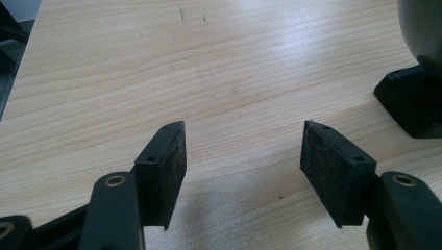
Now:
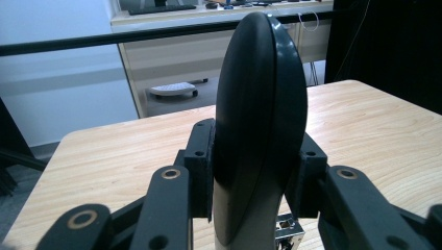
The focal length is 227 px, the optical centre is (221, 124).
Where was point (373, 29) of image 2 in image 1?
out of view
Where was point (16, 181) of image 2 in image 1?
[13, 61]
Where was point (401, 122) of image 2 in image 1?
out of view
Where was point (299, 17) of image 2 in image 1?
out of view
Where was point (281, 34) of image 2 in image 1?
moved
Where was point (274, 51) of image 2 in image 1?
moved
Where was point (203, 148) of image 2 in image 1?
on the gripper
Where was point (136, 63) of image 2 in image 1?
out of view
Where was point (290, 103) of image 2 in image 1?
moved
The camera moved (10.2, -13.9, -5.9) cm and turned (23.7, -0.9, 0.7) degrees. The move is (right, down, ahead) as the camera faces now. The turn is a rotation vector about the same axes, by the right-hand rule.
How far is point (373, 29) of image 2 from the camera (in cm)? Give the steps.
In image 1: out of view, so can't triangulate
Depth ~ 125.1 cm
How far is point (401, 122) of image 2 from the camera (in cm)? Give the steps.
In image 1: out of view, so can't triangulate
Depth ~ 47.3 cm
